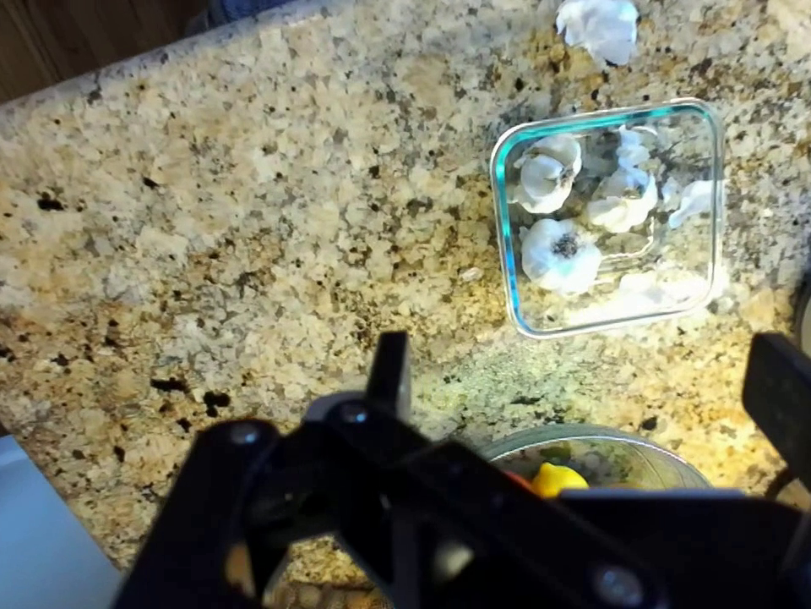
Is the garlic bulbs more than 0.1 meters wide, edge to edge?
No.
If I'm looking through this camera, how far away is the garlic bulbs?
About 0.475 meters.
